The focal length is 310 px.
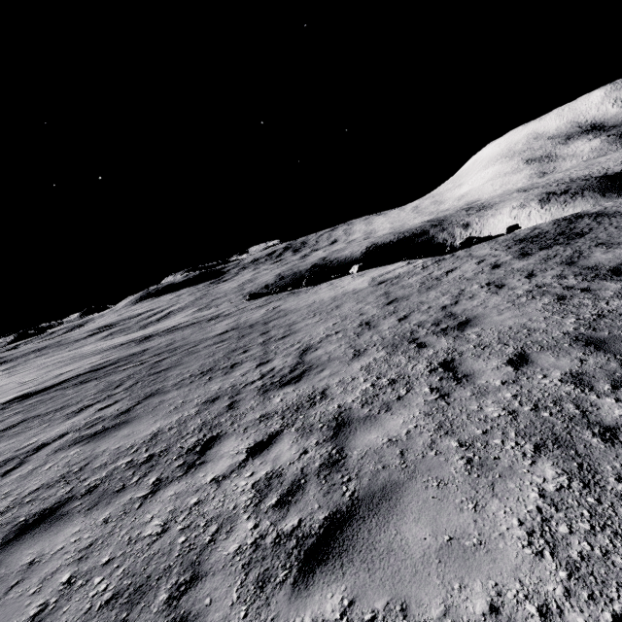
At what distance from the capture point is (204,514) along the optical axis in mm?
3365

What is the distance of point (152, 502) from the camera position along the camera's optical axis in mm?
3799

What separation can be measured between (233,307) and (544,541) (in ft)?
80.6

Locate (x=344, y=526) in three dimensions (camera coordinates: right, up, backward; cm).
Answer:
(30, -191, -277)

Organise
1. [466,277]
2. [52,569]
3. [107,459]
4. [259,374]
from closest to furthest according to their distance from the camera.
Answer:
[52,569], [107,459], [259,374], [466,277]

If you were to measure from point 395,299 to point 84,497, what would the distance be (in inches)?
389

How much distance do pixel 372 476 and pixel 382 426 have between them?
0.91 meters

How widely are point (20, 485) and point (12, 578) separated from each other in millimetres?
2509

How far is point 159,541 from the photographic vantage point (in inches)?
124

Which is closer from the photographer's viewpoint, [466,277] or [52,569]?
[52,569]

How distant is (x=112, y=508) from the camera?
12.8 feet

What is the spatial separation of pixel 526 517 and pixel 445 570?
790 mm

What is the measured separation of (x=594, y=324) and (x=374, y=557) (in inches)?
223

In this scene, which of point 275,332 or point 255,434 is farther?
point 275,332

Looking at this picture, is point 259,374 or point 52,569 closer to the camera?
point 52,569

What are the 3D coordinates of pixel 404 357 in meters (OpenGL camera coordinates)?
(1.88, -0.93, -6.25)

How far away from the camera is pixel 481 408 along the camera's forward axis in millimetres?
3930

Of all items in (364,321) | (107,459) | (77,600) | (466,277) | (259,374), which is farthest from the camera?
(466,277)

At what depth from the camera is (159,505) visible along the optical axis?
3.71 metres

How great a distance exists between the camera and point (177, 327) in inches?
890

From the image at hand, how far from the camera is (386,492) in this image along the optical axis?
9.92ft

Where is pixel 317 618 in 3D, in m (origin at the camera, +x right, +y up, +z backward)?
(0.04, -2.08, -2.10)

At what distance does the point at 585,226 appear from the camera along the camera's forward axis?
13289 millimetres
